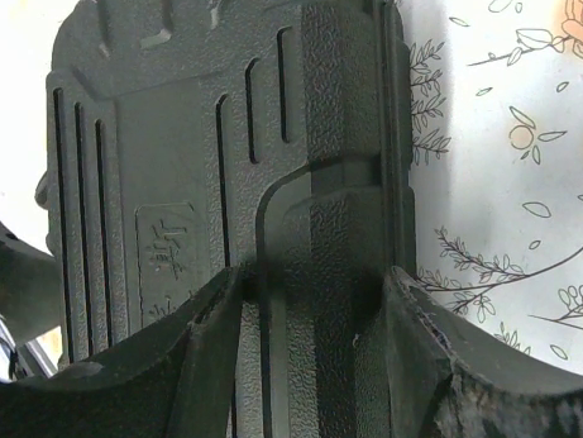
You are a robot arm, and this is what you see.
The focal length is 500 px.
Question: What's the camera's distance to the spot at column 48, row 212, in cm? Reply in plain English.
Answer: About 21.1 centimeters.

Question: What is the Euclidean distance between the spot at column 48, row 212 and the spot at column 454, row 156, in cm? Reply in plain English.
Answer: It's about 16.5 centimeters.

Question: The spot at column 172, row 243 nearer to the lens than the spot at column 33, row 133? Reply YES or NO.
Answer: YES

